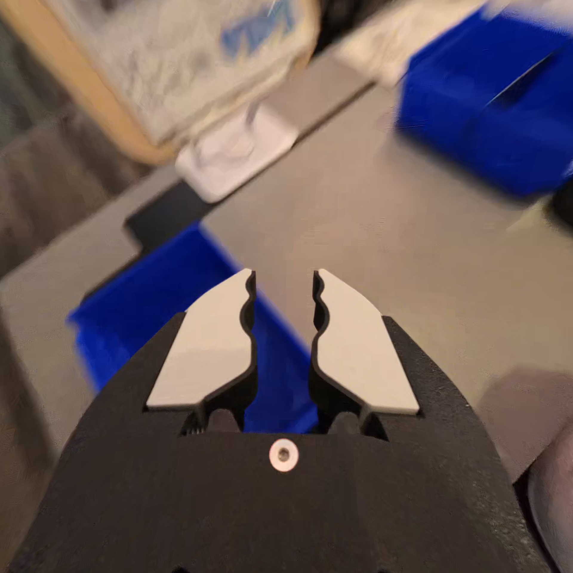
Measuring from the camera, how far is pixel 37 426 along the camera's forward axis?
3.661ft

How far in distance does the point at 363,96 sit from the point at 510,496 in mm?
657

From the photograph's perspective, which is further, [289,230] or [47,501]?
[289,230]

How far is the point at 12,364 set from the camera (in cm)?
123.9

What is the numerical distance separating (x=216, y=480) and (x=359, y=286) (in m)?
0.35

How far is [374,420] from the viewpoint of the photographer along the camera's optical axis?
0.202 feet

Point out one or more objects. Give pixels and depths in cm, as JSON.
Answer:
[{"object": "blue bin", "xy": [155, 310], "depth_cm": 39.6}, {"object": "grey table", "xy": [372, 248], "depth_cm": 39.3}, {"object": "wood-framed board", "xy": [93, 77], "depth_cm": 27.3}]

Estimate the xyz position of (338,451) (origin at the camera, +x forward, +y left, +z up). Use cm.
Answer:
(5.0, -1.1, -3.4)

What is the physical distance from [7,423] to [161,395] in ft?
5.90

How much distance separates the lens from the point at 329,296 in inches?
4.10

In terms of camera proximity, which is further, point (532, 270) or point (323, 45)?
point (323, 45)

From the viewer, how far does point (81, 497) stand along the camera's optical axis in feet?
0.15

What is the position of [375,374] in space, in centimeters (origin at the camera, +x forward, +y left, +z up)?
(7.1, -2.6, -2.6)

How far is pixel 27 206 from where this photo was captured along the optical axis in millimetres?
1614

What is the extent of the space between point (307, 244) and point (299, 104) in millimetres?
352

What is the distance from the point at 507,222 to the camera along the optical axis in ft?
1.24

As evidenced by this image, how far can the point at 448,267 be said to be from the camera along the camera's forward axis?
0.36m

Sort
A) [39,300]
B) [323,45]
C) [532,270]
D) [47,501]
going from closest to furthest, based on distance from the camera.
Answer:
[47,501], [532,270], [39,300], [323,45]
